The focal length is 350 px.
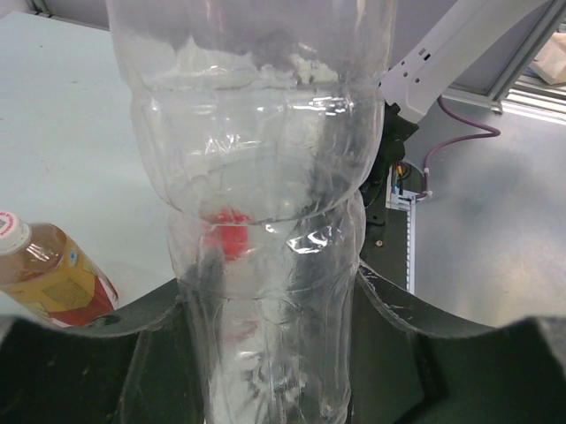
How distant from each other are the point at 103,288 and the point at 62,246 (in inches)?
3.56

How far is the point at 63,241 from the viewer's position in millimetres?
307

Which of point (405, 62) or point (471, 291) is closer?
point (405, 62)

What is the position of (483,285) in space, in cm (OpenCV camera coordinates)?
(27.5, 9.9, 47.8)

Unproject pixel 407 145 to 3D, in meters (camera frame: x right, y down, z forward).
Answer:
(0.218, -0.125, 0.619)

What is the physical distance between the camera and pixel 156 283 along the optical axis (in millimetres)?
438

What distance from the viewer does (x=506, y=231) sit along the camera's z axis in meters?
0.534

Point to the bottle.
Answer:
(274, 177)

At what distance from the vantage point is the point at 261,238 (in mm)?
74

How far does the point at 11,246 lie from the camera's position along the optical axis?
0.268 metres

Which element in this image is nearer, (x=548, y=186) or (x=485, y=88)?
(x=548, y=186)

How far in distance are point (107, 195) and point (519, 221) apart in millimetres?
637

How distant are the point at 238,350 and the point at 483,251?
1.735ft

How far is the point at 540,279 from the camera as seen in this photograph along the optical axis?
494mm

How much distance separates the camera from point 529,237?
0.533 m

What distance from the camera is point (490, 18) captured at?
353mm

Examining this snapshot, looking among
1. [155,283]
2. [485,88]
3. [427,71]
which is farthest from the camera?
[485,88]

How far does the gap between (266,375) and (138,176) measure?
506mm
